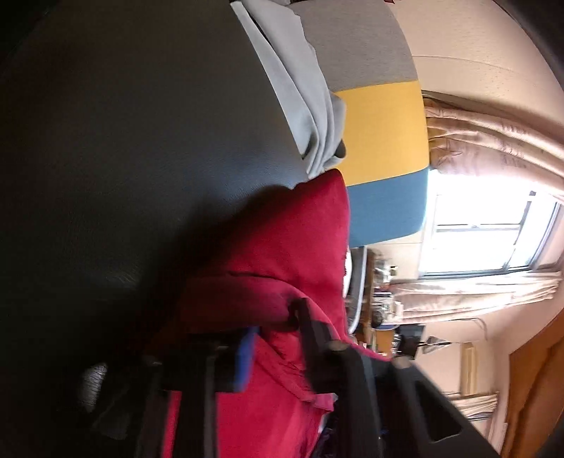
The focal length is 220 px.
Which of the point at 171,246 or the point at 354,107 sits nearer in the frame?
the point at 171,246

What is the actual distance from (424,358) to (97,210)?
3512 millimetres

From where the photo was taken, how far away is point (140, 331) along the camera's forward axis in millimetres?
85

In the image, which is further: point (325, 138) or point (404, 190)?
point (404, 190)

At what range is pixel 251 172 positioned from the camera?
17.8 cm

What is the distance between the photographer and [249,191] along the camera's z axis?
175 millimetres

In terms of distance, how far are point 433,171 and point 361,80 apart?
0.606 m

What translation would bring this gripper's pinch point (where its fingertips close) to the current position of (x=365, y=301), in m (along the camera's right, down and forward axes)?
(0.564, 0.336, 1.158)

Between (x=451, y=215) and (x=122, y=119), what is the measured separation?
1666mm

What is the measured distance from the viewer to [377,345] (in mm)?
1963

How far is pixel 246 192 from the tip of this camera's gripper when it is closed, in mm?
91

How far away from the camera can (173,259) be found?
0.359 ft

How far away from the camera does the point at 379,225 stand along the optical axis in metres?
0.971

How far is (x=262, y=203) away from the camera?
193 mm

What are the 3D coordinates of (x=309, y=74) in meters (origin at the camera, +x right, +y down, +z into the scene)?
(0.079, -0.429, 0.419)

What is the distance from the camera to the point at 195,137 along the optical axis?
12.1 cm

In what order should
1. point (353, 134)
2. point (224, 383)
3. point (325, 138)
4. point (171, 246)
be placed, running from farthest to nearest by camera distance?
point (353, 134)
point (325, 138)
point (171, 246)
point (224, 383)

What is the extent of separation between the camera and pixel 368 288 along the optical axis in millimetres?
1330

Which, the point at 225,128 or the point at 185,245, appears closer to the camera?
the point at 185,245

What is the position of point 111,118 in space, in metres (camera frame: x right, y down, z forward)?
(-0.082, -0.062, 0.069)

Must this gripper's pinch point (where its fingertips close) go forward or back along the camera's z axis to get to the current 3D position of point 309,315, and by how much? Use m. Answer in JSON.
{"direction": "back", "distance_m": 0.038}

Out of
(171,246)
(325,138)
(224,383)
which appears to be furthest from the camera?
(325,138)

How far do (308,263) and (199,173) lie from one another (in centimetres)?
9.4

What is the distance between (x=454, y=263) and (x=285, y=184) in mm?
1903

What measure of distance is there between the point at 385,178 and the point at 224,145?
2.747 ft

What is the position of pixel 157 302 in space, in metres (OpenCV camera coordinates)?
(-0.063, 0.030, 0.097)

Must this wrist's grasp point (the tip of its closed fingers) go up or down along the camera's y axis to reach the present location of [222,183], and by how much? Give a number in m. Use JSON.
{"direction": "up", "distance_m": 0.078}
